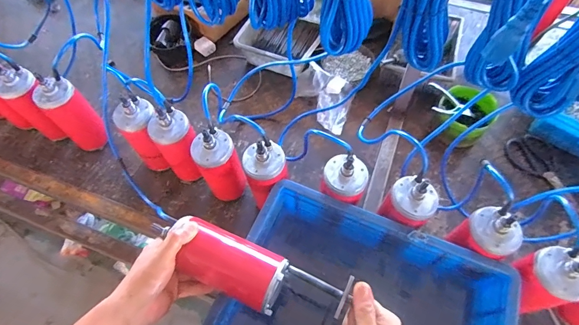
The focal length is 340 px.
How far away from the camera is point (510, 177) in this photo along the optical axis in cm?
74.6

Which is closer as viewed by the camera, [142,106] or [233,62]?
[142,106]

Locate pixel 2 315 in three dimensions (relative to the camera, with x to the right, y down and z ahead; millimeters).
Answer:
(-1165, 624, 1379)

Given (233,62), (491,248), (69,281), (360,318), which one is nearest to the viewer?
(360,318)

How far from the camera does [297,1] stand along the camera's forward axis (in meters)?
0.478

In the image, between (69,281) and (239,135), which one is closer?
(239,135)

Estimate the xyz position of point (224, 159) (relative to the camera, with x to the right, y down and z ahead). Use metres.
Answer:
(-0.112, -0.005, 0.591)

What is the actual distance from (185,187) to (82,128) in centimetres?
25.3

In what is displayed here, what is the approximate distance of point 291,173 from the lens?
764mm

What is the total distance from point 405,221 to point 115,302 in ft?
1.414

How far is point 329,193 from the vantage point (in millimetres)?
591

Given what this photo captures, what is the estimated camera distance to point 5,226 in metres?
1.493

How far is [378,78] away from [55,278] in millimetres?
1491

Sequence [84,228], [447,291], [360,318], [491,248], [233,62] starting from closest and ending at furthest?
[360,318] < [491,248] < [84,228] < [447,291] < [233,62]

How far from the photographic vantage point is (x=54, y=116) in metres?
0.681

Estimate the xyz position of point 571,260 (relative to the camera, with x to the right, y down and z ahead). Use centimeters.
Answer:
(39.0, 13.6, 47.0)

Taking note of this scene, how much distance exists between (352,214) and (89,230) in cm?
54.4

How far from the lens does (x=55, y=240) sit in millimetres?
1397

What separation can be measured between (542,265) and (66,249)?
154.0 centimetres

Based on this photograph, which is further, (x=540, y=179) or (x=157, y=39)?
(x=157, y=39)

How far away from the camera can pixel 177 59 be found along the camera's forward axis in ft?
2.996

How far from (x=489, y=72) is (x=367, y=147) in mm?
353

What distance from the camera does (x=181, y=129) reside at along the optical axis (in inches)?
24.56
